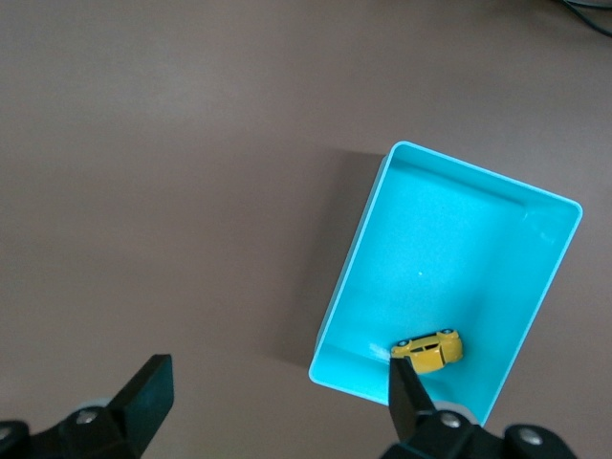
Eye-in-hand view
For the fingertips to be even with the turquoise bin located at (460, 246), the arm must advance 37.1 cm.
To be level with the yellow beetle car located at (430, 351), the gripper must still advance 34.3 cm.
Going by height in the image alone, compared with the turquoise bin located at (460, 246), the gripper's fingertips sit lower.
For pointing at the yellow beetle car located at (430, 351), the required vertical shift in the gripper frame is down.
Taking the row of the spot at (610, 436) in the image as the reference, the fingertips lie above it.
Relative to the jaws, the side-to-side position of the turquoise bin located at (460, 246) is 23.5 cm right.
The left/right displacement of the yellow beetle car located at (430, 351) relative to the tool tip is 18.8 cm right.
